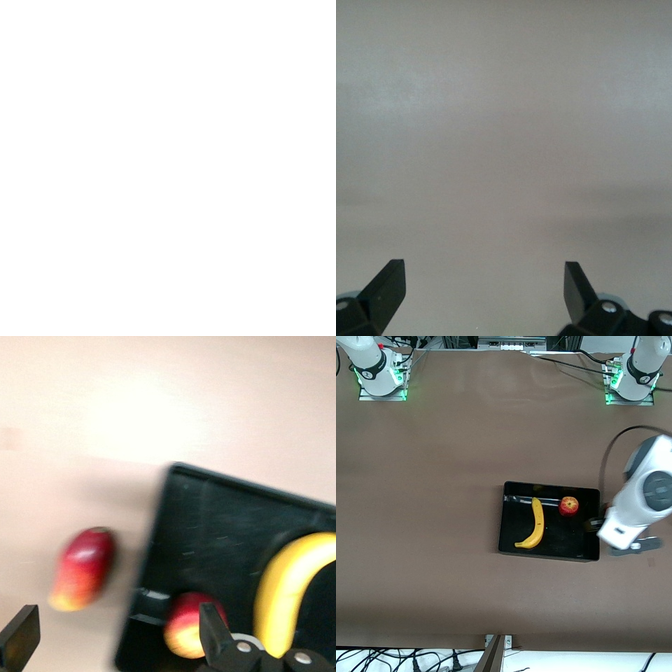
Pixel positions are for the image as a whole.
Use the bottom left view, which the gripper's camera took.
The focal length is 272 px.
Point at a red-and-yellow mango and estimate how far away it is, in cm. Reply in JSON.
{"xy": [84, 568], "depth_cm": 32.5}
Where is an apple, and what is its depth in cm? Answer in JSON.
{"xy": [189, 623], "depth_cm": 32.2}
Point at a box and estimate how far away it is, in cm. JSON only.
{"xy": [212, 525], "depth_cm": 35.8}
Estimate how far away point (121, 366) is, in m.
0.330
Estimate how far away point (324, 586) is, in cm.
36.3
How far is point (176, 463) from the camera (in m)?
0.347
